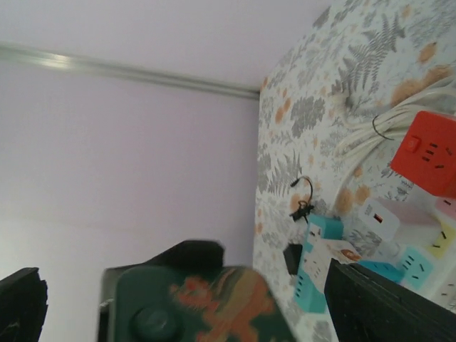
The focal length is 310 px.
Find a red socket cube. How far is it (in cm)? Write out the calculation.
Pixel: (445, 160)
Edge pixels: (436, 196), (449, 114)
Span in pixels = √((449 - 436)² + (196 - 114)²) = 83 px
Actual span ≈ 6.7 cm
Depth = focal length × actual span / span in pixels = 310 × 6.7 / 83 = 25.0 cm
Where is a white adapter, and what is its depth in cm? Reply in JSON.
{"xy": [380, 217], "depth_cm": 31.1}
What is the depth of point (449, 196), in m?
0.25
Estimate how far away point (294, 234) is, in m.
0.62
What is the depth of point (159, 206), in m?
0.83
